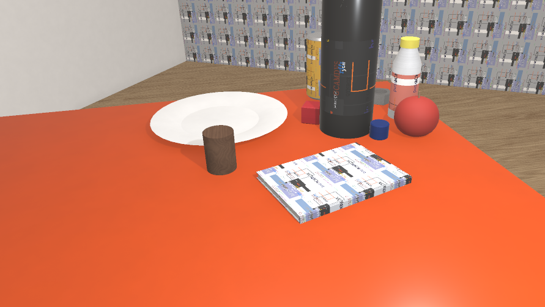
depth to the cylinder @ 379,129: 63.5cm
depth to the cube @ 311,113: 69.9cm
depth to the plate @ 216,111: 76.9cm
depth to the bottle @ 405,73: 67.0cm
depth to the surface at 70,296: 38.3cm
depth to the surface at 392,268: 39.9cm
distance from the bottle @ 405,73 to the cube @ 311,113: 16.8cm
